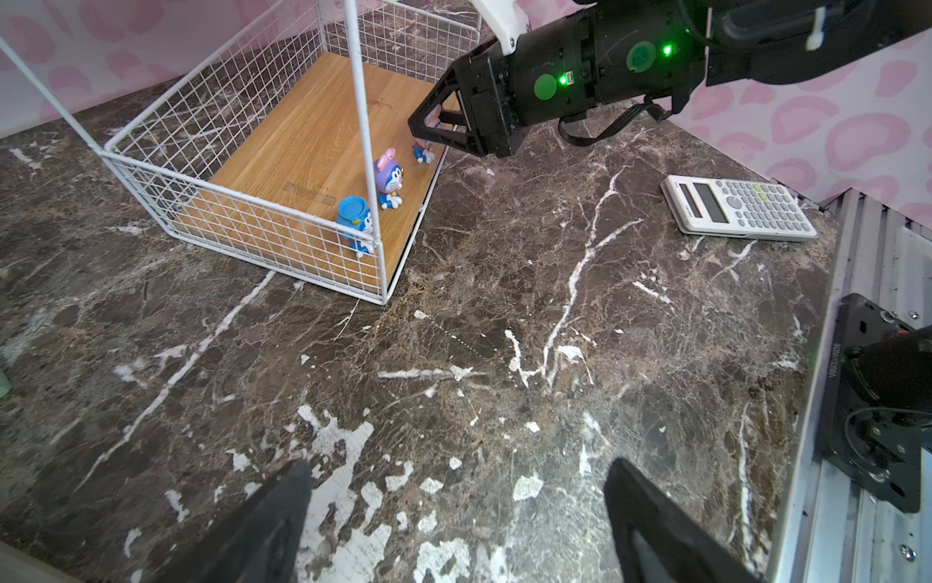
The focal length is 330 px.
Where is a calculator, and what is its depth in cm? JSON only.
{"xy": [723, 207], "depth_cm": 38.3}
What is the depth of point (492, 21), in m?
0.218
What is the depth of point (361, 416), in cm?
23.7
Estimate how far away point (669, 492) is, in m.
0.242
